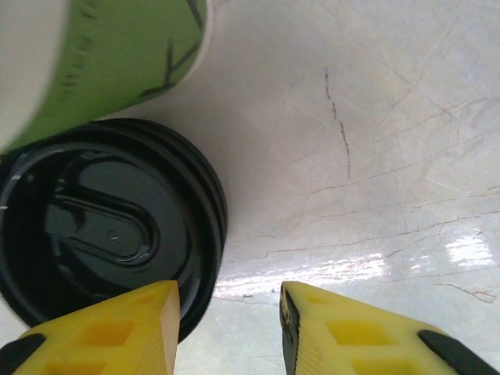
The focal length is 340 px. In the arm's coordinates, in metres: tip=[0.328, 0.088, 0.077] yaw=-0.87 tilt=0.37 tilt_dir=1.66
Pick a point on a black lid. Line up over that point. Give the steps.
Black lid: pixel (104, 209)
Going straight down, the gripper lands at: (271, 213)
Error right in the image ≈ -0.060 m
Error up in the image ≈ 0.010 m
Image right, in the arm's axes = (cos(yaw), sin(yaw)) = (cos(-0.87), sin(-0.87)) = (0.645, -0.764)
Image up, in the arm's axes = (-sin(yaw), cos(yaw)) = (0.764, 0.645)
Move = error right × image right + error up × image up = -0.060 × (0.645, -0.764) + 0.010 × (0.764, 0.645) = (-0.031, 0.052) m
New position = tip + move = (0.328, 0.088) + (-0.031, 0.052) = (0.297, 0.140) m
Distance to move = √((-0.031)² + 0.052²) = 0.061 m
Lined up already (within 0.02 m)? 0.061 ≥ 0.02, so no
